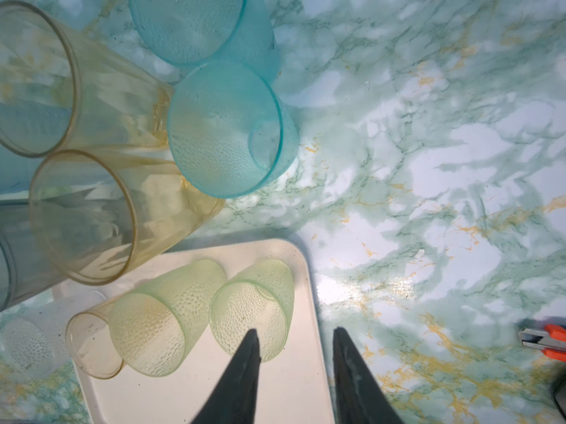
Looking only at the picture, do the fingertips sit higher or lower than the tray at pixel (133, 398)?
higher
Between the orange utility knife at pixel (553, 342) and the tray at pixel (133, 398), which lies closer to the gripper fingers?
the orange utility knife
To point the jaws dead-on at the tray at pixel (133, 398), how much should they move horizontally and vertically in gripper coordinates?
left 24.2 cm and down 31.8 cm
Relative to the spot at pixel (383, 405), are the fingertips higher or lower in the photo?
higher
